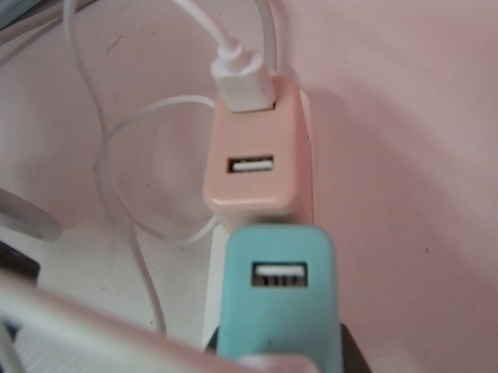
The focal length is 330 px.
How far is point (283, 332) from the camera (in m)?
0.070
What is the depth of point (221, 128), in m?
0.097
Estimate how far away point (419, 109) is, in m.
0.167
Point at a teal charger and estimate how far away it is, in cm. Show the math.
Position in the image: (278, 319)
Opposite edges: (217, 336), (341, 336)
Apparent span = 341 - 217 = 124 px
True span: about 2.7 cm
Depth = focal length * true span / apparent span = 330 * 2.7 / 124 = 7.2 cm
